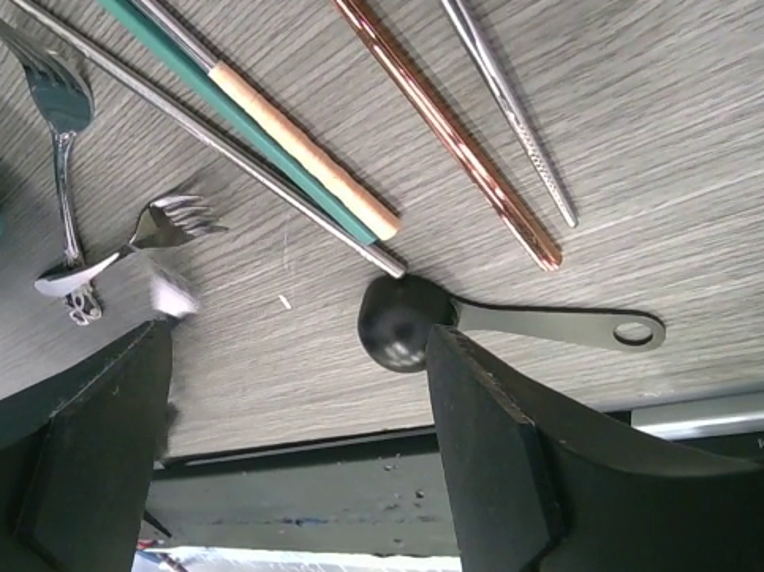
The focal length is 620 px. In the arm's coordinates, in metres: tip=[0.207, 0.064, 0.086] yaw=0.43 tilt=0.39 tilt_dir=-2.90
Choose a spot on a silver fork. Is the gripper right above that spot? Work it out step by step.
Silver fork: at (60, 94)
Spot straight below the gripper: (386, 160)
Error right in the image ≈ -0.120 m
Error up in the image ≈ 0.001 m
Image right, in the arm's axes = (cos(yaw), sin(yaw)) = (cos(0.43), sin(0.43)) = (0.909, 0.417)
Image up, in the arm's axes = (-sin(yaw), cos(yaw)) = (-0.417, 0.909)
Move = error right * image right + error up * image up = -0.120 * (0.909, 0.417) + 0.001 * (-0.417, 0.909) = (-0.109, -0.049) m
Target = tip + move = (0.207, 0.064) + (-0.109, -0.049) = (0.098, 0.015) m
Distance to move = sqrt((-0.109)^2 + (-0.049)^2) = 0.120 m
Lined up (within 0.02 m)? 0.120 >= 0.02, so no
